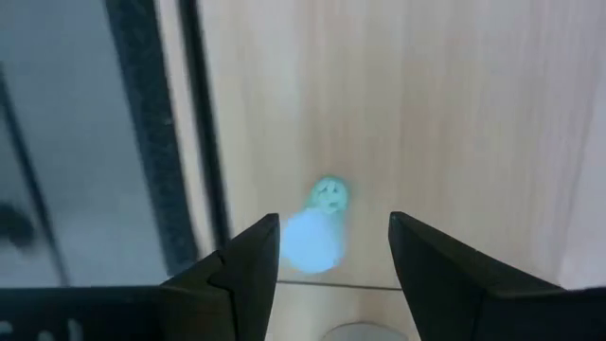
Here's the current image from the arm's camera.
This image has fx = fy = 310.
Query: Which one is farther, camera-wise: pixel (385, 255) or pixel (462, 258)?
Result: Pixel (385, 255).
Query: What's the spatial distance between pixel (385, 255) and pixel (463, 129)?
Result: 9.1 centimetres.
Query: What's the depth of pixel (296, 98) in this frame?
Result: 18.0 centimetres.
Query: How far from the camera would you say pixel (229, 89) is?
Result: 18.4 centimetres.
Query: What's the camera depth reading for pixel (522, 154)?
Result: 16.3 centimetres.
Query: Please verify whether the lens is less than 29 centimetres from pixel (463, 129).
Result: Yes.
